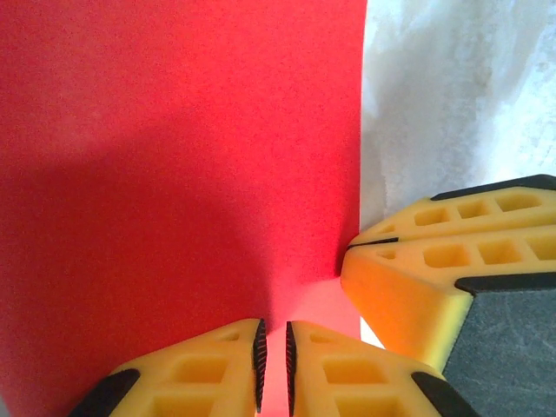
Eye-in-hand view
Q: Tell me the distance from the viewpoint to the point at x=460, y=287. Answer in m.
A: It's roughly 0.075 m from the lens.
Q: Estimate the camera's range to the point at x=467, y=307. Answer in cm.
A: Roughly 7.4 cm.
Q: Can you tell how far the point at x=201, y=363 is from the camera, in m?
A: I'd say 0.072 m.
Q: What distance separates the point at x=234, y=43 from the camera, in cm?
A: It's about 6.9 cm away.
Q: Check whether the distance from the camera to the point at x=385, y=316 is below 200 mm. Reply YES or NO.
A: YES.
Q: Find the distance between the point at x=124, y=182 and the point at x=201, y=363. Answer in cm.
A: Somewhere around 4.1 cm.
